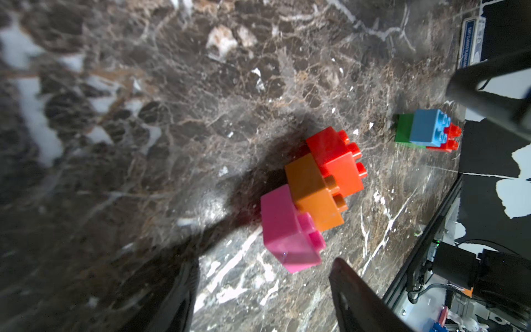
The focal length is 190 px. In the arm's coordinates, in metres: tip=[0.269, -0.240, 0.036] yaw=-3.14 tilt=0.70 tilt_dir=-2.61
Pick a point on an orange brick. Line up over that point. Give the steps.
Orange brick: at (313, 198)
Where the gripper would land: (240, 246)
Offset right in the picture ≈ 0.024 m
Offset up in the picture ≈ 0.032 m
Picture right, in the arm's axes = (cos(yaw), sin(yaw)) = (cos(-3.14), sin(-3.14)) = (-1.000, -0.002)
Picture up, in the arm's axes = (-sin(yaw), cos(yaw)) = (0.002, -1.000)
Move = offset right × picture right + offset up × picture up = 0.024 × (-1.000, -0.002) + 0.032 × (0.002, -1.000) = (-0.024, -0.032) m
Goal = tip + move = (0.269, -0.240) + (-0.024, -0.032) = (0.245, -0.272) m
Length of the move = √((-0.024)² + (-0.032)²) = 0.040 m
Lined up to begin with (within 0.02 m)? 0.040 ≥ 0.02, so no
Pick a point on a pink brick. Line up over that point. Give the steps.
Pink brick: at (287, 238)
Where the gripper would land: (240, 246)
Offset right in the picture ≈ 0.007 m
Offset up in the picture ≈ 0.017 m
Picture right, in the arm's axes = (cos(yaw), sin(yaw)) = (cos(-3.14), sin(-3.14)) = (-1.000, -0.002)
Picture up, in the arm's axes = (-sin(yaw), cos(yaw)) = (0.002, -1.000)
Move = offset right × picture right + offset up × picture up = 0.007 × (-1.000, -0.002) + 0.017 × (0.002, -1.000) = (-0.007, -0.017) m
Goal = tip + move = (0.269, -0.240) + (-0.007, -0.017) = (0.262, -0.257) m
Length of the move = √((-0.007)² + (-0.017)²) = 0.018 m
Lined up to begin with (within 0.02 m)? 0.018 < 0.02, so yes
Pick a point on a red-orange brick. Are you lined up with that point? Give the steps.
Red-orange brick: at (336, 160)
Where the gripper would land: (240, 246)
Offset right in the picture ≈ 0.043 m
Offset up in the picture ≈ 0.049 m
Picture right, in the arm's axes = (cos(yaw), sin(yaw)) = (cos(-3.14), sin(-3.14)) = (-1.000, -0.002)
Picture up, in the arm's axes = (-sin(yaw), cos(yaw)) = (0.002, -1.000)
Move = offset right × picture right + offset up × picture up = 0.043 × (-1.000, -0.002) + 0.049 × (0.002, -1.000) = (-0.043, -0.049) m
Goal = tip + move = (0.269, -0.240) + (-0.043, -0.049) = (0.226, -0.289) m
Length of the move = √((-0.043)² + (-0.049)²) = 0.065 m
Lined up (within 0.02 m)? 0.065 ≥ 0.02, so no
